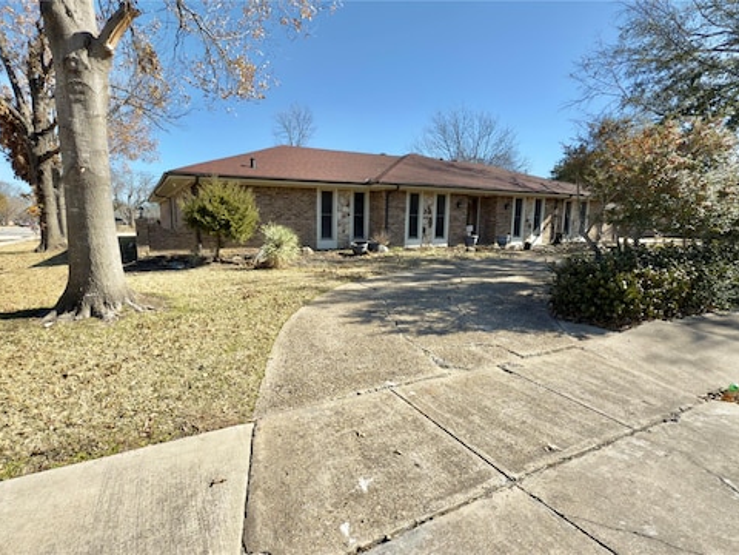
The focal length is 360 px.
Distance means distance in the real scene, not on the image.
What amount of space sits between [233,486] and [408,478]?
1.06m

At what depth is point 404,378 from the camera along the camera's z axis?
143 inches

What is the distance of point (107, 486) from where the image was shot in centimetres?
200

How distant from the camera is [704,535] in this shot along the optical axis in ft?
6.58

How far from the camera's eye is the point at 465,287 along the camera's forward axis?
794cm

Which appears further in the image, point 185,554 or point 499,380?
point 499,380

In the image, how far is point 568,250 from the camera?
630 inches

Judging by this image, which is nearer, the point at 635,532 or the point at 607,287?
the point at 635,532

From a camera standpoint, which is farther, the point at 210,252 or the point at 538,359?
the point at 210,252

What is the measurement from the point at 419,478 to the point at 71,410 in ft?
9.05

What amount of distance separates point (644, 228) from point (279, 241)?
312 inches

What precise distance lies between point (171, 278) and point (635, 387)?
346 inches

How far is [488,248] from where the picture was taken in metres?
16.4

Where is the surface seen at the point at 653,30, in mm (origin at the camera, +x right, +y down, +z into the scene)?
(9186, -8091, 12893)

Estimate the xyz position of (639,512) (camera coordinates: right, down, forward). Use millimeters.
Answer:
(1446, 1274, 2126)

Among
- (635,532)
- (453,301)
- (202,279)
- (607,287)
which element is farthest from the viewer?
(202,279)

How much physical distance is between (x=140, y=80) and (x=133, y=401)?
40.1 ft

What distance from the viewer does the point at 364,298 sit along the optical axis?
6769 millimetres

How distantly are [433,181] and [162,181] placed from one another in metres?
10.5

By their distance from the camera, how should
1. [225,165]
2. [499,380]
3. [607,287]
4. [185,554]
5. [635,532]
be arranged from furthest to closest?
[225,165] > [607,287] > [499,380] > [635,532] > [185,554]

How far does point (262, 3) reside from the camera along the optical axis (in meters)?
7.00

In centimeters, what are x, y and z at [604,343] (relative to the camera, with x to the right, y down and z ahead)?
(293, 83, 493)

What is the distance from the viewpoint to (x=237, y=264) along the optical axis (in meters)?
10.7
